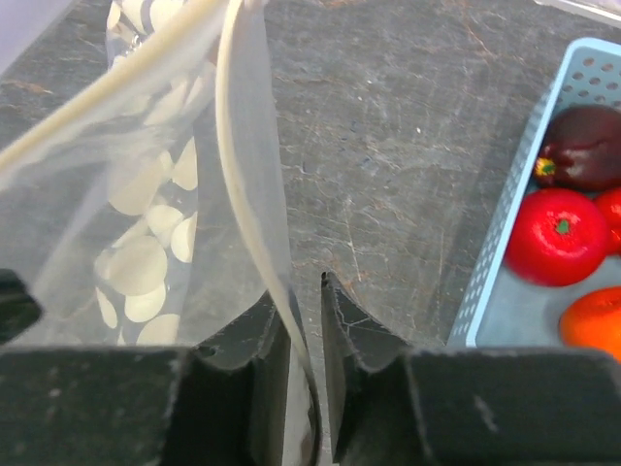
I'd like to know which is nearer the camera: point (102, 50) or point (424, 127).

Point (424, 127).

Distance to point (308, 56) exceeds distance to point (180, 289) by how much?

Approximately 3.1 inches.

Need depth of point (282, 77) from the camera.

Approximately 16.7 inches.

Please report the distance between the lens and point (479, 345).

Approximately 12.6 inches.

